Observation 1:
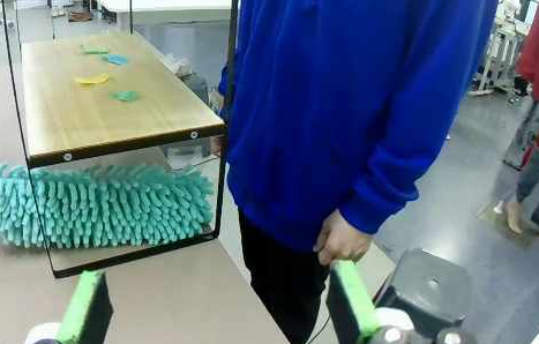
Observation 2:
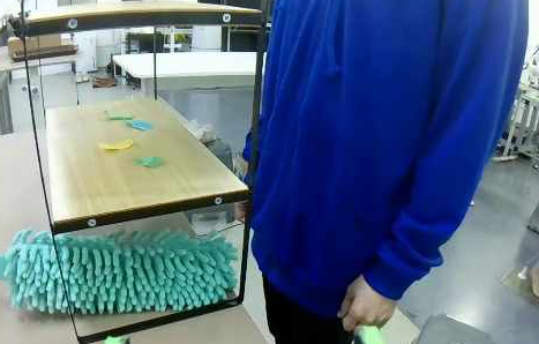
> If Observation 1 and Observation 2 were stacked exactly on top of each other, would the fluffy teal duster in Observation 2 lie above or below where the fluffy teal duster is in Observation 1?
below
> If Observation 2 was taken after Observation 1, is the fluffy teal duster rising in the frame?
no
